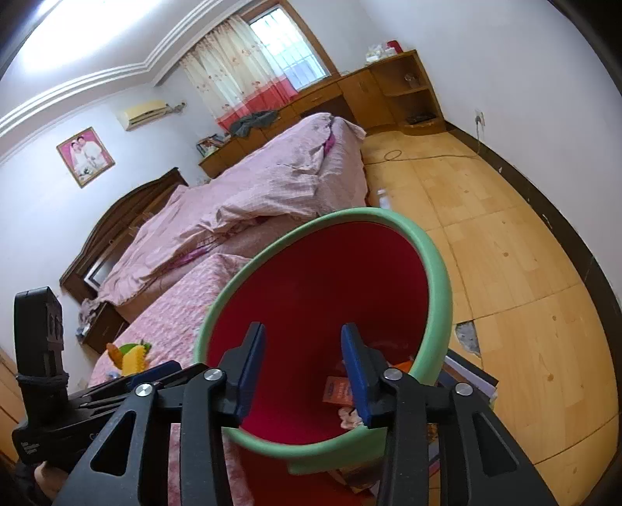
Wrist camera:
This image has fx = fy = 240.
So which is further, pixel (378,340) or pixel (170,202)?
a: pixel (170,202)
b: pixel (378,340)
a

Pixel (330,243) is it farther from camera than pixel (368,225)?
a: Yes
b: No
a

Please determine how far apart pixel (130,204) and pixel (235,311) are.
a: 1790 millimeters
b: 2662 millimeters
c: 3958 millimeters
b

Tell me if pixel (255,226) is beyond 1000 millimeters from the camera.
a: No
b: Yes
a

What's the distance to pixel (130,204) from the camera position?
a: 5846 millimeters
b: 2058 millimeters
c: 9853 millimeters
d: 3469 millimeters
b

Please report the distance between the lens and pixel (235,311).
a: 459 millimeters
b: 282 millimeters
b

